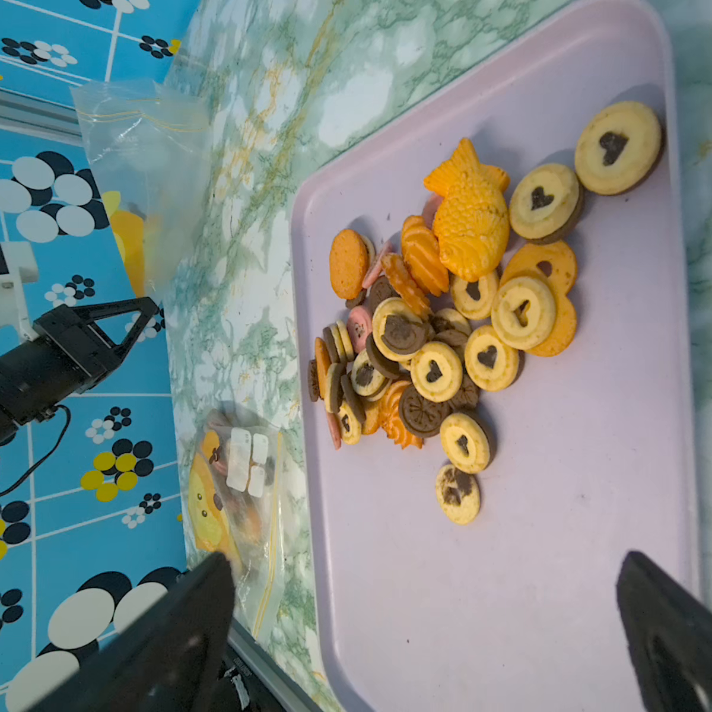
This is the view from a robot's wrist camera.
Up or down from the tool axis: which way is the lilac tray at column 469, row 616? down
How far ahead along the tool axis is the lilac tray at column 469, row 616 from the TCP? 73 millimeters
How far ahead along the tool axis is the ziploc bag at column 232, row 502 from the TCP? 229 millimeters
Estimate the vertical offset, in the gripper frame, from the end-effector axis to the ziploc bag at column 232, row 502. 221 millimeters down
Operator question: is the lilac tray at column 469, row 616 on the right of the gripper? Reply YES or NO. YES
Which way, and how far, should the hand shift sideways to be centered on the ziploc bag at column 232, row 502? 186 millimeters to the left
